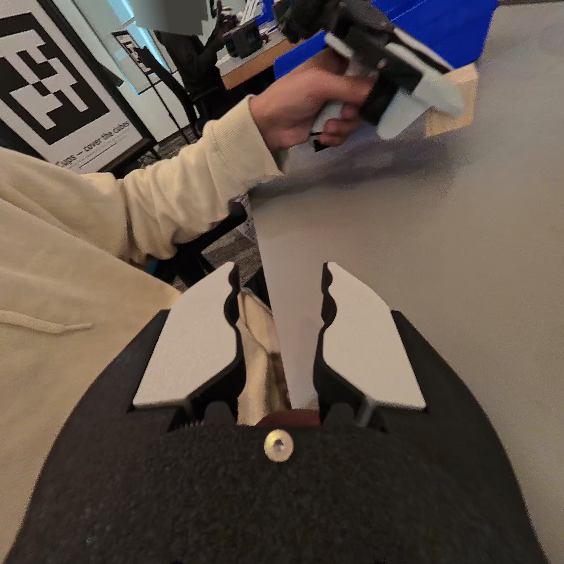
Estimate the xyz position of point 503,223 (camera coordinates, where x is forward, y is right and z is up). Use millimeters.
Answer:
(194, 182, 48)

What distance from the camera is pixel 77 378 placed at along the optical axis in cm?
19.3

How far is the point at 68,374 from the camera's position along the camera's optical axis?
19.0 centimetres

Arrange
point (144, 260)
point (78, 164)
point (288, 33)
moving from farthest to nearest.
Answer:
point (78, 164), point (144, 260), point (288, 33)

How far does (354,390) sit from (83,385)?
0.229m

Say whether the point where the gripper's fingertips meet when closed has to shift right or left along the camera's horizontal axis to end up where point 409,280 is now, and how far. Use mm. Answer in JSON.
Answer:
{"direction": "right", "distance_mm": 106}

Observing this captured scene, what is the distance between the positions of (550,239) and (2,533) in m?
0.399

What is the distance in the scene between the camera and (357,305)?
94 millimetres

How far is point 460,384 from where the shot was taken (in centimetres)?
6.6

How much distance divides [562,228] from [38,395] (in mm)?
401

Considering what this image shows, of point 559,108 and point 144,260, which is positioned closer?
point 559,108

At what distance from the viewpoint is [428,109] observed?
0.231 metres

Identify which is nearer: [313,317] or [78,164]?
[313,317]

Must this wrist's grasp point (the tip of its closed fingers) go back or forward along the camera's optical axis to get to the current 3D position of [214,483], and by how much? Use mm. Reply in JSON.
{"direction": "back", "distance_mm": 100}

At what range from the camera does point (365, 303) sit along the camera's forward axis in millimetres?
96

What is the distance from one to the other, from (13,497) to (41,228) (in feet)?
0.722

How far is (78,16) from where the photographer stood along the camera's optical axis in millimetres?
3268

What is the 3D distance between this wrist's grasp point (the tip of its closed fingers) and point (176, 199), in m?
0.258

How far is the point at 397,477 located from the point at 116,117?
710mm

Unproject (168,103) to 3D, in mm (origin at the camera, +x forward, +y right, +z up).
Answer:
(3952, -1891, 2981)

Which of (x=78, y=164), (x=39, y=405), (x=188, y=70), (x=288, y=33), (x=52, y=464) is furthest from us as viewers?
(x=188, y=70)

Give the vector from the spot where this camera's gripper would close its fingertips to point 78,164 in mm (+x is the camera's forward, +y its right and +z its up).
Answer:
(314, -393, 218)

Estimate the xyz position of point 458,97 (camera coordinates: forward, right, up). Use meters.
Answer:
(0.210, 0.157, 0.164)

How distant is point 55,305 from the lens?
0.211m

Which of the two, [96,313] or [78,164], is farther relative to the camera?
[78,164]

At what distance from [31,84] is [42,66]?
4.0cm

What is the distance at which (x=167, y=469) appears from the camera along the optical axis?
4.6 centimetres
